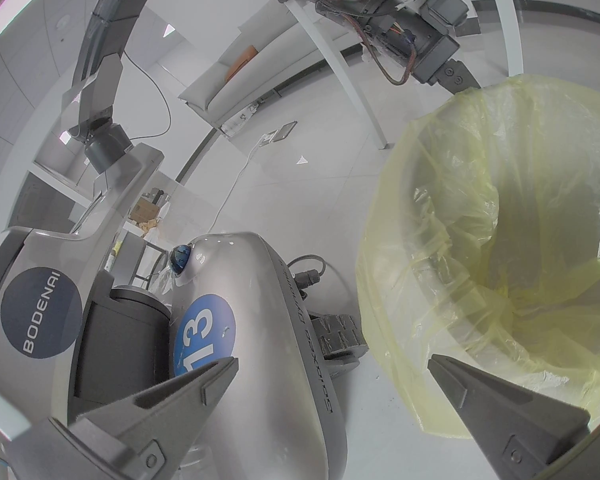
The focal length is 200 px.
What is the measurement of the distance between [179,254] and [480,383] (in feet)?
1.017

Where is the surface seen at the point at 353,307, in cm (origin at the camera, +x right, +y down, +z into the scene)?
(9.6, 12.4, 35.5)

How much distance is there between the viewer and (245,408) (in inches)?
4.58

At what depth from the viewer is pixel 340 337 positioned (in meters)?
0.229

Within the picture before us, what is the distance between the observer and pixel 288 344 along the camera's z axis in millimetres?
140

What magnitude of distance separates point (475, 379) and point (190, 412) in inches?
3.98

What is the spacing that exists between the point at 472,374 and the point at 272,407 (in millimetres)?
120

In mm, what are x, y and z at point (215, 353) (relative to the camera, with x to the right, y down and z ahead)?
(-71, 90, 148)

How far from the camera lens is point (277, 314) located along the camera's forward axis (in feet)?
0.517

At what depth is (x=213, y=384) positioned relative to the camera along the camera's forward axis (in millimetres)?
71

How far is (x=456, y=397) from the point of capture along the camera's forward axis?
51mm

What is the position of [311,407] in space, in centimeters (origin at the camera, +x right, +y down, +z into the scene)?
(0.5, 11.0, 11.1)

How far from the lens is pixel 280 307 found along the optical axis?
162 millimetres

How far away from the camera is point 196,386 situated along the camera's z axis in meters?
0.061

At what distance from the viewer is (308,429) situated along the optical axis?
102mm
